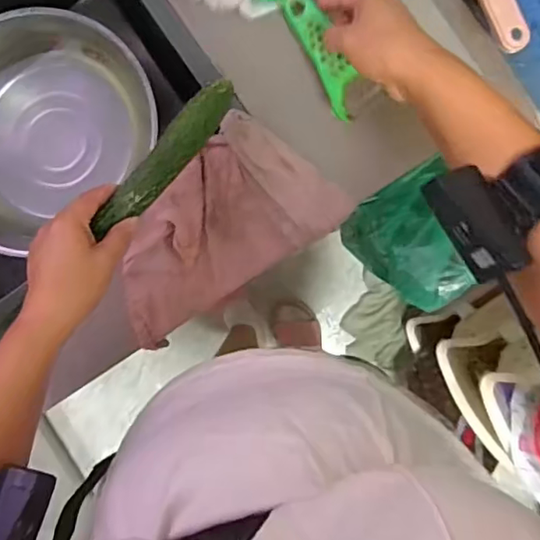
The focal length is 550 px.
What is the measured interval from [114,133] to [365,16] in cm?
44.2

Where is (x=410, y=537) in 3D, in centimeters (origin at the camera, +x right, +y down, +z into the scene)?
(5.8, 11.4, 26.6)

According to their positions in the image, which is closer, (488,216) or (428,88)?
(488,216)

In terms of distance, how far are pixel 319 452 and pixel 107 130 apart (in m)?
0.574

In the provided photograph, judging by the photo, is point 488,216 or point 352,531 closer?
point 352,531

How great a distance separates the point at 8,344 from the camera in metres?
0.385

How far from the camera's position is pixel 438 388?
1178 mm

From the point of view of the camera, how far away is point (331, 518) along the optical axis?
11.23 inches

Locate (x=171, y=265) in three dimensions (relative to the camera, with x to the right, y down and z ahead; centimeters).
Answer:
(-10.6, -0.8, 55.8)

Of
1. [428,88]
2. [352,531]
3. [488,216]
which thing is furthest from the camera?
[428,88]

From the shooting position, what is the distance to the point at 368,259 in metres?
0.660

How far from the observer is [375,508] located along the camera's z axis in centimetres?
28.3

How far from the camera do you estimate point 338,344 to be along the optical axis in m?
1.399

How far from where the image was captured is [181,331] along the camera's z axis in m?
1.332

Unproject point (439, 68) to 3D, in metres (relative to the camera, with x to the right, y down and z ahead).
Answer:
(0.117, -0.145, 0.392)

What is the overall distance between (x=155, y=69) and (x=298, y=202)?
349mm

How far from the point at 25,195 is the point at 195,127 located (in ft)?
1.301

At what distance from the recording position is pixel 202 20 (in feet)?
1.816

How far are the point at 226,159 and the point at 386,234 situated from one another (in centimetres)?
19.9

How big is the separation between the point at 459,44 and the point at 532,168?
0.945 ft

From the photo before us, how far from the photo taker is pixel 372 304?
4.470 ft

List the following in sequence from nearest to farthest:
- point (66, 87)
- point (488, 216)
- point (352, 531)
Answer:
point (352, 531) → point (488, 216) → point (66, 87)
